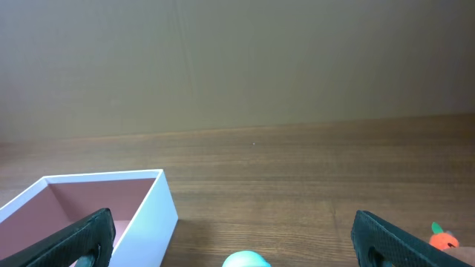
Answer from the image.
1. How much space is there between your fingertips and the plush toy near [442, 241]? Tell me briefly.
0.253 m.
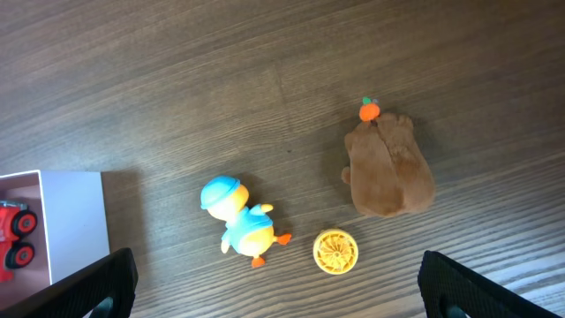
2. How much space is there between your fingertips and the brown plush toy? Tell me briefly.
0.206 m.
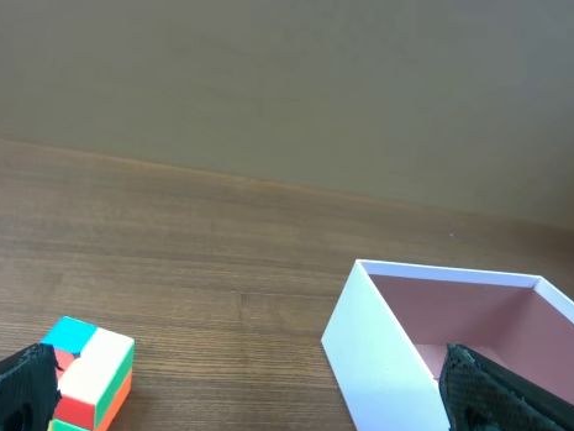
3. How much space is there between your fingertips and the coloured cube near [95, 351]? Tell me briefly.
0.172 m.
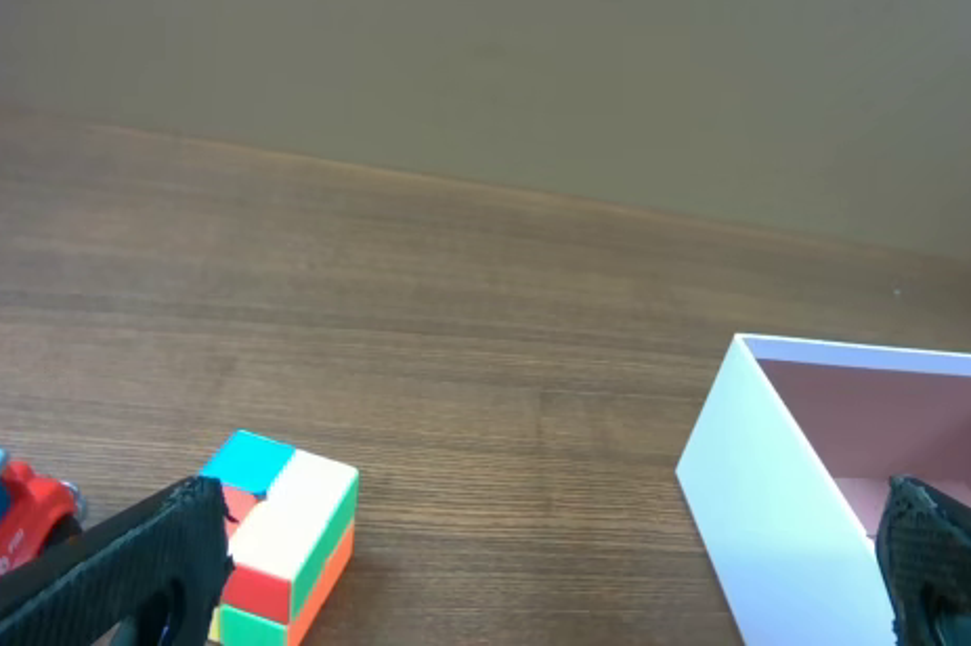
4. How much space is there between your fingertips and the coloured cube near [292, 489]? Tell me briefly.
0.172 m.
